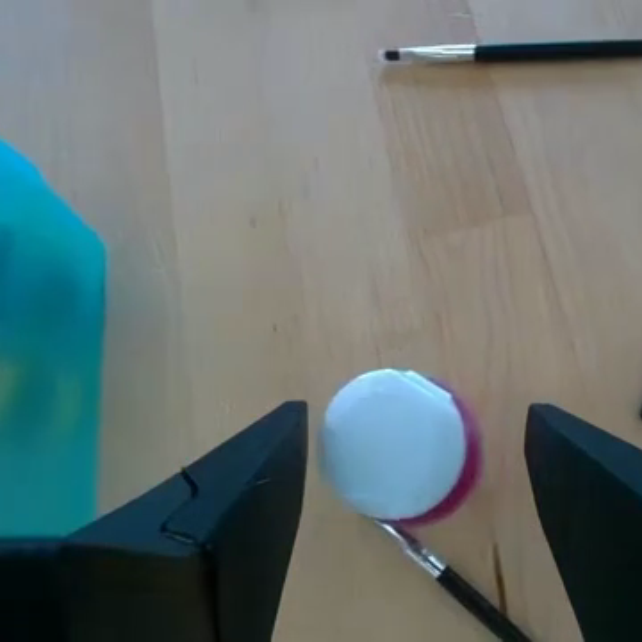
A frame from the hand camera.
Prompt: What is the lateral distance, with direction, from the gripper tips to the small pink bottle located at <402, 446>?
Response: left 0.3 cm

